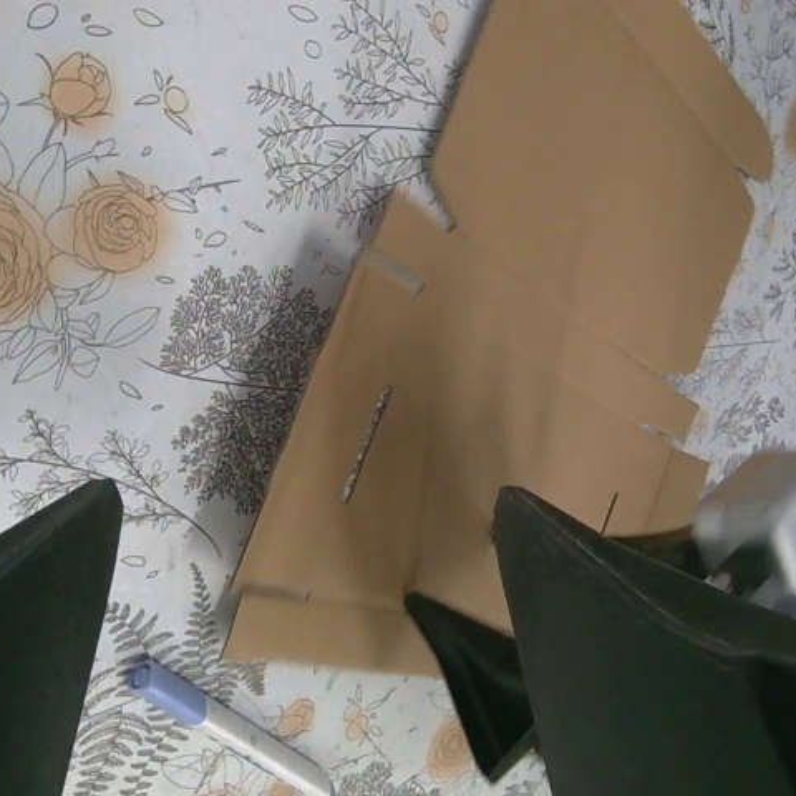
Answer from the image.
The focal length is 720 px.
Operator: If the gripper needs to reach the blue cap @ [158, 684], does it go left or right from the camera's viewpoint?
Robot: Left.
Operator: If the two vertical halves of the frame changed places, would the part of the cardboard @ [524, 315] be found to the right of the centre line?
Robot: No.
